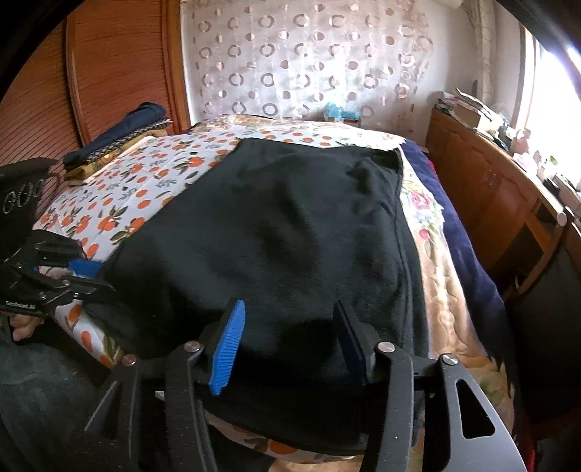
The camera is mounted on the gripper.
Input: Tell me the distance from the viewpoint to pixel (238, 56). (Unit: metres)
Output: 1.467 metres, roughly.
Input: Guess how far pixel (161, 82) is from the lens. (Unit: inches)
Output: It's roughly 35.8 inches from the lens.
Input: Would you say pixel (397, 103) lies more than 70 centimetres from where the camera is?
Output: yes
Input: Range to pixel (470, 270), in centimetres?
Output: It's 52.1 centimetres away.
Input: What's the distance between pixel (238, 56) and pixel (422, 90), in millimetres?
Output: 1671 millimetres
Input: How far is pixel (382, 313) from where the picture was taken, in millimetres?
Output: I'd say 132 millimetres.
